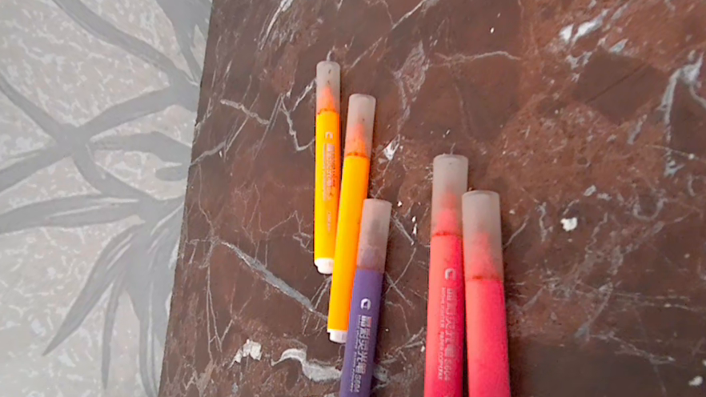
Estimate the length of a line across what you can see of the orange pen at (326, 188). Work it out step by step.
Physical size ≈ 13.5 cm
Edge pixels: (325, 274), (328, 62)
Apparent size = √((328 − 325)² + (274 − 62)²) = 212 px
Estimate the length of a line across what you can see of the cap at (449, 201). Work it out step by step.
Physical size ≈ 3.4 cm
Edge pixels: (448, 233), (451, 154)
Apparent size = √((451 − 448)² + (233 − 154)²) = 79 px
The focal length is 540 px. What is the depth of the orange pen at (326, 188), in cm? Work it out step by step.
Distance from the camera = focal length × physical size / apparent size = 540 × 13.5 / 212 = 34.4 cm
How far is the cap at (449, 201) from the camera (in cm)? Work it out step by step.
Distance from the camera = focal length × physical size / apparent size = 540 × 3.4 / 79 = 23.2 cm
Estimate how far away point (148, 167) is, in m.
0.659
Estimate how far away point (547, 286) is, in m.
0.204
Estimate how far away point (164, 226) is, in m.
0.664
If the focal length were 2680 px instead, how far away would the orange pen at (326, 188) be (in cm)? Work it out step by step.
Distance from the camera = focal length × physical size / apparent size = 2680 × 13.5 / 212 = 170.7 cm
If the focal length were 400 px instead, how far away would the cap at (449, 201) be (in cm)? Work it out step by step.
Distance from the camera = focal length × physical size / apparent size = 400 × 3.4 / 79 = 17.2 cm
